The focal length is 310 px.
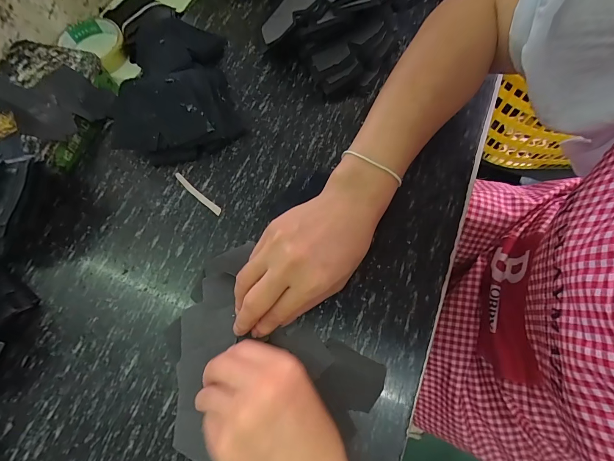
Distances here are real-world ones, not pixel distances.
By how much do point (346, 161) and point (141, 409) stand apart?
262mm

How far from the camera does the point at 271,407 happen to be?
0.591ft

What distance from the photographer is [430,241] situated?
0.967 ft

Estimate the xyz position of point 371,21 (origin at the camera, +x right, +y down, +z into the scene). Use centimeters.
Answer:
(6.8, -21.8, 33.0)

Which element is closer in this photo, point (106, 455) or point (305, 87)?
point (106, 455)

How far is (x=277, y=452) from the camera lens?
0.583 feet

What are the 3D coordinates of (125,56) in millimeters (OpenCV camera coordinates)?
(-230, -220, 398)

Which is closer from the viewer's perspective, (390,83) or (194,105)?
(390,83)

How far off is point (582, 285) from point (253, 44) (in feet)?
1.301

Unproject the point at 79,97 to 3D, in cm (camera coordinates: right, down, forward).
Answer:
(-24.1, -14.1, 33.4)

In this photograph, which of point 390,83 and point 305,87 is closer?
point 390,83

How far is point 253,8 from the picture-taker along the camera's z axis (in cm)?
39.8

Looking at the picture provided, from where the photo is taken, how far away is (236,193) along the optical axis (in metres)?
0.318

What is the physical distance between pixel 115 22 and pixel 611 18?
49.8cm

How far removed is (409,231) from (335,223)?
103mm

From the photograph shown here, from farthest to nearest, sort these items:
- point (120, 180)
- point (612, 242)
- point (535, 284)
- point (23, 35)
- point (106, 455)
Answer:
point (23, 35)
point (120, 180)
point (535, 284)
point (106, 455)
point (612, 242)

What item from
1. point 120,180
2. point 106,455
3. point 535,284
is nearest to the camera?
point 106,455

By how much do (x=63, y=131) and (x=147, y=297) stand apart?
0.195 meters

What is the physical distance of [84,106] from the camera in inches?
13.20

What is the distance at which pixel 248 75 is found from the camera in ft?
1.195

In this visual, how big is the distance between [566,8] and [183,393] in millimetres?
392

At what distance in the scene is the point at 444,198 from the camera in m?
0.309

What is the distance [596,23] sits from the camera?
0.205 m
